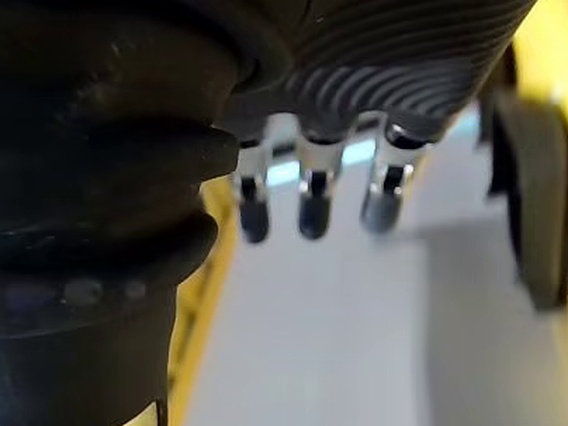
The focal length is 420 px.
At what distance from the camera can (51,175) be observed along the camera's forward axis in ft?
0.163

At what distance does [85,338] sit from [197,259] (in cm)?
2.1

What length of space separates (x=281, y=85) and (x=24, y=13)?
0.195ft

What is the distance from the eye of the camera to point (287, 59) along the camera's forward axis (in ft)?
0.234

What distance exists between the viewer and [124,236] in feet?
0.193

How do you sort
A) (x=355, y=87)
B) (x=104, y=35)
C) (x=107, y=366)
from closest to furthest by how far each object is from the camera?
(x=104, y=35) → (x=107, y=366) → (x=355, y=87)

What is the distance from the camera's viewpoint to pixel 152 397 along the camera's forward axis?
77mm

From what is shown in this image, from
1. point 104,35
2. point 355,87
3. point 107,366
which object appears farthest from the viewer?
point 355,87

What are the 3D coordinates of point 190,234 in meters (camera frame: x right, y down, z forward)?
(-0.015, 0.003, 0.068)

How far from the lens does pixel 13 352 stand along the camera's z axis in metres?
0.061

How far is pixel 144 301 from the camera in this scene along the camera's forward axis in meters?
0.062

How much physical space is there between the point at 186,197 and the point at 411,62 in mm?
49

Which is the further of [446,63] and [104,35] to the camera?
[446,63]

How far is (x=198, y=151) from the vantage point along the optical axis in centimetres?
6.3

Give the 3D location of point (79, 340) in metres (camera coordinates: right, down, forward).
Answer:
(-0.032, 0.020, 0.063)

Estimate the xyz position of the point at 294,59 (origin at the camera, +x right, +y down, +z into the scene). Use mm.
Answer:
(2, -27, 82)

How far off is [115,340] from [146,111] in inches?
1.40

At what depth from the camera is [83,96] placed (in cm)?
4.9

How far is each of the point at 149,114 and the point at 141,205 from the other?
1.2cm

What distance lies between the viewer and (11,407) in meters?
0.064

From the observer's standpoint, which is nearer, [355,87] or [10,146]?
[10,146]

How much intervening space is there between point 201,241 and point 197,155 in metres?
0.015
